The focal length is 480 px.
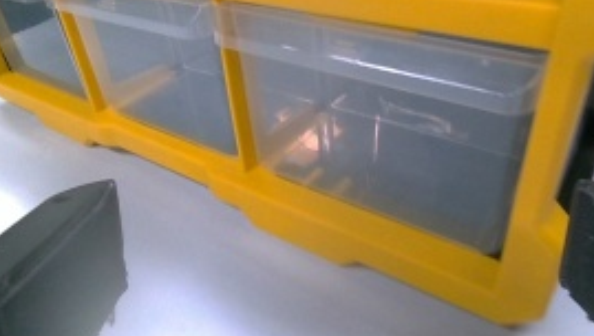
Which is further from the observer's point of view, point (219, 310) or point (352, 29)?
point (219, 310)

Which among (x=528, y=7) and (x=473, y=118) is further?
(x=473, y=118)

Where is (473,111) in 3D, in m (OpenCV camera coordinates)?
(0.055, -0.018, 0.149)

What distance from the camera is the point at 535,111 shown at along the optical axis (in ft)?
0.41

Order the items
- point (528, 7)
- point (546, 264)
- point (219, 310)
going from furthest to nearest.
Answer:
point (219, 310) → point (546, 264) → point (528, 7)

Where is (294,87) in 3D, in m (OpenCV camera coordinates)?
(-0.001, -0.032, 0.191)

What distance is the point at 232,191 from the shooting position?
0.749 ft

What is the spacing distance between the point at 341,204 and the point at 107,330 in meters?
0.11

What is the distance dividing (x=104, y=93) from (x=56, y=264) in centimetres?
23.5

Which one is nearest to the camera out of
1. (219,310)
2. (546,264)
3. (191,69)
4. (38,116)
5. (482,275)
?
(546,264)

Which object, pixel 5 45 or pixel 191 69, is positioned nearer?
pixel 191 69

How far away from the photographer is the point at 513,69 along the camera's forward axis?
0.12 m

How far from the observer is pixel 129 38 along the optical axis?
24.3 centimetres

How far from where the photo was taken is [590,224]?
0.269 feet

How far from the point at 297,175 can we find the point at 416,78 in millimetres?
90

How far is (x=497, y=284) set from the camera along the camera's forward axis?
162 millimetres

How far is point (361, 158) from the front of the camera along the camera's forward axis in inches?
7.51

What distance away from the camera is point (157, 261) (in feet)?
0.73

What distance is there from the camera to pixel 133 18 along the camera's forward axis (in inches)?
8.17

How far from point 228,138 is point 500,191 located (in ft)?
0.42

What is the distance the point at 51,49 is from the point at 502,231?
0.28 metres

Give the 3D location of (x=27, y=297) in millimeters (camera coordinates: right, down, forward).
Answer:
(-37, 18, 65)

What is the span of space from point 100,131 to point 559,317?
0.25m
